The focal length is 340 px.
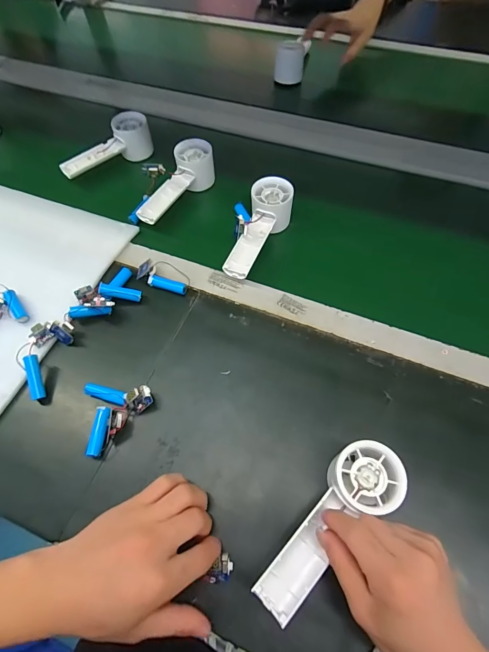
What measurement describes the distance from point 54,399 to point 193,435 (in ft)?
0.56

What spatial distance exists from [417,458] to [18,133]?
925 millimetres

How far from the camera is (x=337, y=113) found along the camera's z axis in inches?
43.15

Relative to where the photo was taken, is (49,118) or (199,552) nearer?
(199,552)

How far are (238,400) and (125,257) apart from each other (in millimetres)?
259

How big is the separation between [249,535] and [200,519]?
6.8cm

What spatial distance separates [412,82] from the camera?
3.403 feet

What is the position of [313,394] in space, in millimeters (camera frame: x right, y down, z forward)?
(76, 75, 374)

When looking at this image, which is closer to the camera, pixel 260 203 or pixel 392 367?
pixel 392 367

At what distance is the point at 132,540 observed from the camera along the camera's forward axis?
0.26m

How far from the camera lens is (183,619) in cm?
25.9

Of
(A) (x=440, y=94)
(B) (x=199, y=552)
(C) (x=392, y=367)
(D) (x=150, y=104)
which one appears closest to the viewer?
(B) (x=199, y=552)

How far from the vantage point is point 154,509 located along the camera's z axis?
27.5 centimetres

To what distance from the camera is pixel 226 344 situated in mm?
412

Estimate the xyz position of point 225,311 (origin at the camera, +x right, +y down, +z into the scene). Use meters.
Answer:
(-0.024, -0.018, 0.433)

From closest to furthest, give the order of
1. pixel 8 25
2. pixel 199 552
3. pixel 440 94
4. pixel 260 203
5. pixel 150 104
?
1. pixel 199 552
2. pixel 260 203
3. pixel 150 104
4. pixel 440 94
5. pixel 8 25

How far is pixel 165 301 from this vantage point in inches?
17.54

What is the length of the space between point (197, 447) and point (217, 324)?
0.15 m

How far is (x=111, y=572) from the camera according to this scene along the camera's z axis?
0.802ft

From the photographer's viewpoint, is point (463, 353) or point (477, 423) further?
point (463, 353)

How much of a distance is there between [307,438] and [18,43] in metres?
2.08

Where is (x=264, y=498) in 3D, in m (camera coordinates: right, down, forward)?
(0.019, 0.169, 0.336)

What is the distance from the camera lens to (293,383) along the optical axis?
37.9 cm
